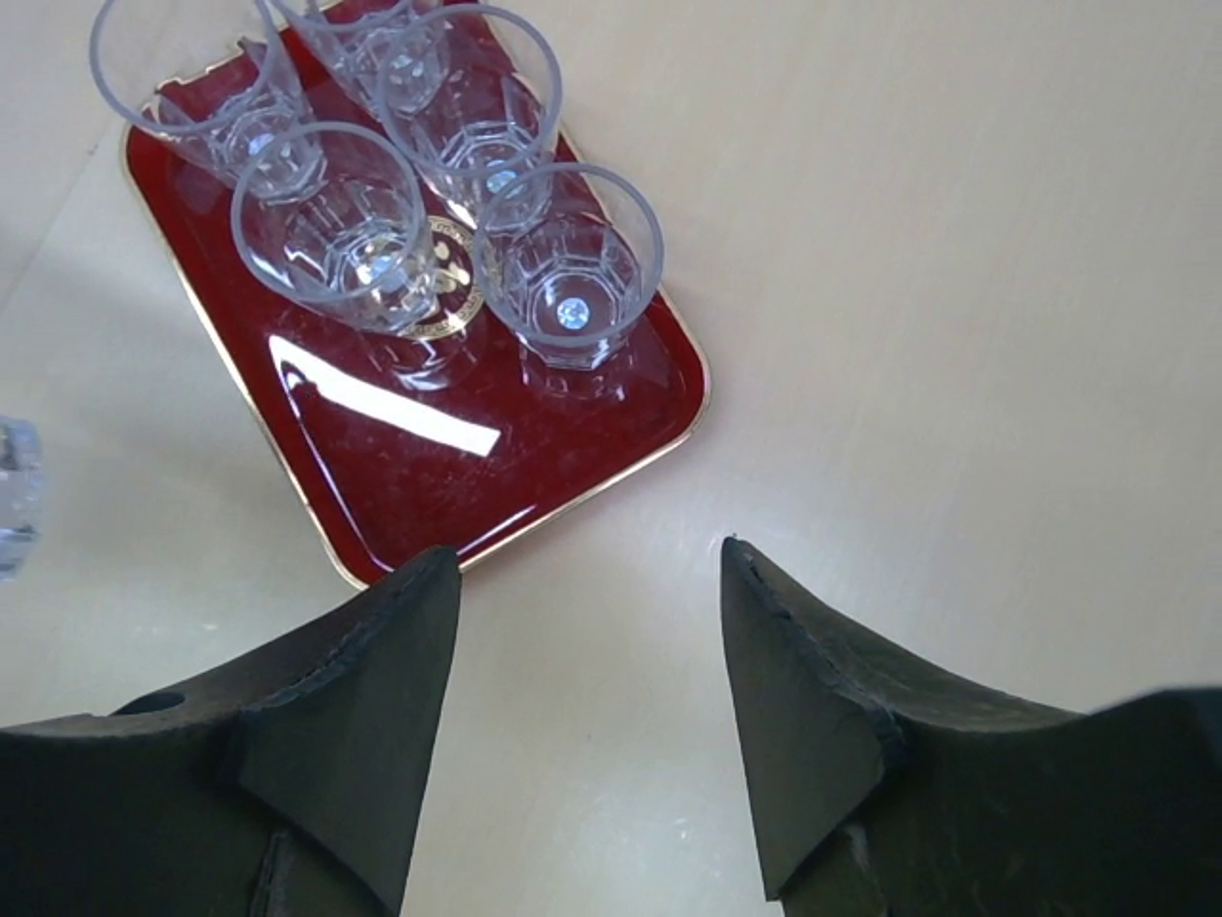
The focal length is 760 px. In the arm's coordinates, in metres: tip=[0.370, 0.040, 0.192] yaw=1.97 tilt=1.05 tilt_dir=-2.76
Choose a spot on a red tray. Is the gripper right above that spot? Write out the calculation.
Red tray: pixel (464, 463)
Going straight down, the gripper lands at: (597, 581)
Error right in the picture ≈ -0.053 m
Error up in the picture ≈ 0.049 m
Picture right, in the arm's axes = (cos(yaw), sin(yaw)) = (cos(1.97), sin(1.97)) = (-0.389, 0.921)
Picture up, in the arm's axes = (-sin(yaw), cos(yaw)) = (-0.921, -0.389)
Move = error right · picture right + error up · picture up = -0.053 · (-0.389, 0.921) + 0.049 · (-0.921, -0.389) = (-0.025, -0.068) m
New position = tip + move = (0.370, 0.040) + (-0.025, -0.068) = (0.345, -0.028) m
Distance to move = √((-0.025)² + (-0.068)²) = 0.072 m
Lined up (within 0.02 m)? 0.072 ≥ 0.02, so no
